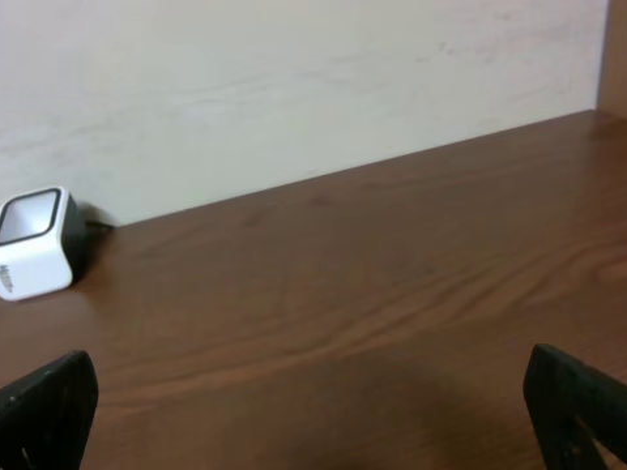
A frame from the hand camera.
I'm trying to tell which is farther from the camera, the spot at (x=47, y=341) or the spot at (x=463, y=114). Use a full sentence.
Comparing how far the spot at (x=47, y=341) and the spot at (x=463, y=114) are from the camera, the farther is the spot at (x=463, y=114).

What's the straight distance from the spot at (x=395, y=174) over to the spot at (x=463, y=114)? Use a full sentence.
The Euclidean distance from the spot at (x=395, y=174) to the spot at (x=463, y=114) measures 138 mm.

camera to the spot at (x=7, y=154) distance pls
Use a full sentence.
Relative to the camera, the spot at (x=7, y=154) sits at a depth of 520 mm.

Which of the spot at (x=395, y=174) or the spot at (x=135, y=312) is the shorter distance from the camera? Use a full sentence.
Between the spot at (x=135, y=312) and the spot at (x=395, y=174), the nearer to the camera turns out to be the spot at (x=135, y=312).

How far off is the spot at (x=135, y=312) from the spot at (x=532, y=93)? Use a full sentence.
The spot at (x=135, y=312) lies at a distance from the spot at (x=532, y=93) of about 586 mm.

